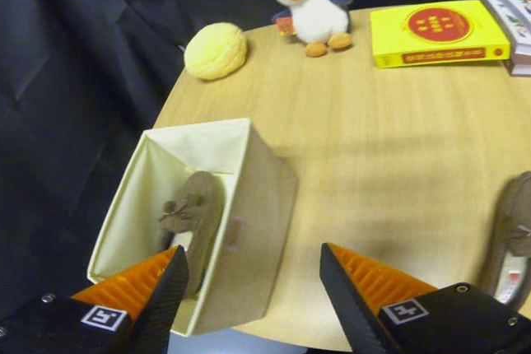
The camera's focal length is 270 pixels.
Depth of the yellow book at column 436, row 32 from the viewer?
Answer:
Around 36.2 centimetres.
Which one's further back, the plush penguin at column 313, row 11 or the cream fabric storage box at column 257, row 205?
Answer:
The plush penguin.
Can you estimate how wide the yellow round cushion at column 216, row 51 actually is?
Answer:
Around 15.0 centimetres.
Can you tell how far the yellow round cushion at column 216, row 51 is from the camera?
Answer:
Around 58.4 centimetres.
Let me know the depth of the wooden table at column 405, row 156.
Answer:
Around 34.5 centimetres.
